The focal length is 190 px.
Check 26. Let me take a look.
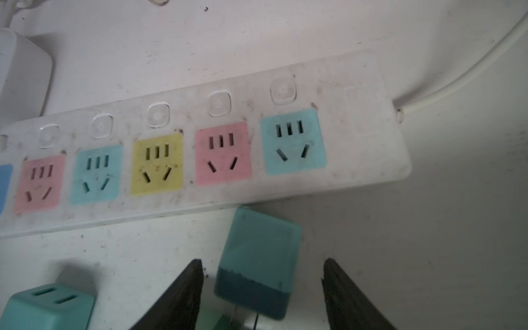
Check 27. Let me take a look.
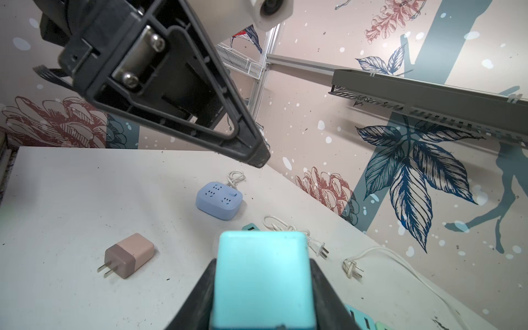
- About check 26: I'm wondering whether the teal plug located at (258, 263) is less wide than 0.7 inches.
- no
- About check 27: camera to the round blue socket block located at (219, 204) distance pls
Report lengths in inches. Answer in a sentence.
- It's roughly 16.3 inches from the lens.
